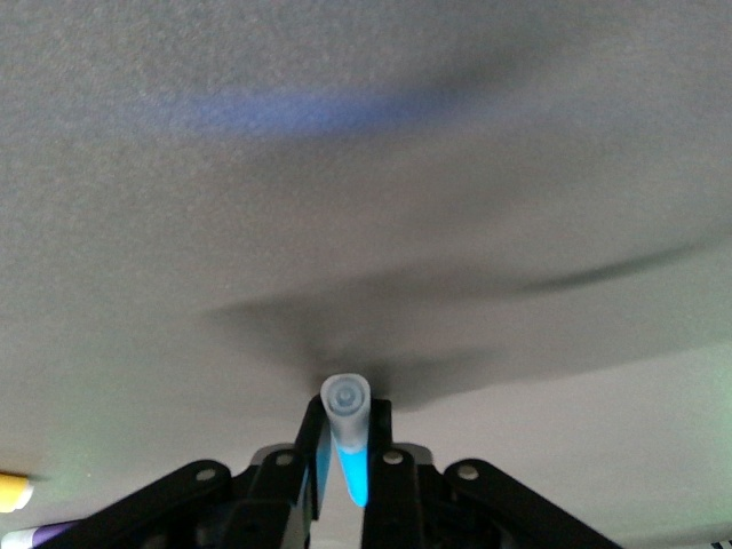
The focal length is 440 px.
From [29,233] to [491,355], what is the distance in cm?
11.8

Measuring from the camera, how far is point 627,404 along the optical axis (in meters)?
0.168

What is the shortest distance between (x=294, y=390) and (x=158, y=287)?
6.3cm

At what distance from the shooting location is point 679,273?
104mm

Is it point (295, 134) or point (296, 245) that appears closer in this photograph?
point (295, 134)

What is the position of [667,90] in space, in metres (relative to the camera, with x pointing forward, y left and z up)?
(0.067, -0.046, 0.028)

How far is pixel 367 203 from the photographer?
8.3 centimetres

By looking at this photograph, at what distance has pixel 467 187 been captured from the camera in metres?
0.081

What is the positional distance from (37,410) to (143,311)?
3.29 inches

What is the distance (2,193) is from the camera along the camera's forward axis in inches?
3.09

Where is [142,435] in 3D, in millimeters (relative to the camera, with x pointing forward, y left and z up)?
(175, 90, -63)

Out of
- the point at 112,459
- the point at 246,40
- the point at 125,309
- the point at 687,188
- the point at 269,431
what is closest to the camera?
the point at 246,40

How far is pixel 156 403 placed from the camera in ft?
0.498

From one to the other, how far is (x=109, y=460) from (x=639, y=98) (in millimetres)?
236

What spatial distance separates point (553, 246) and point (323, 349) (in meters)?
0.067

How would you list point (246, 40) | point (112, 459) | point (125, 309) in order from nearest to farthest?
point (246, 40) < point (125, 309) < point (112, 459)

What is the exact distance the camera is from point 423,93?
66mm

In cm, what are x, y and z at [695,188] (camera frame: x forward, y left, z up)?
(8.3, -6.2, 1.7)

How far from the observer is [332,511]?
0.300 metres

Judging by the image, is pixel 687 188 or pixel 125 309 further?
pixel 125 309

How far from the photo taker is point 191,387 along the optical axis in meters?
0.142

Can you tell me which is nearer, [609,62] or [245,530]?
[609,62]
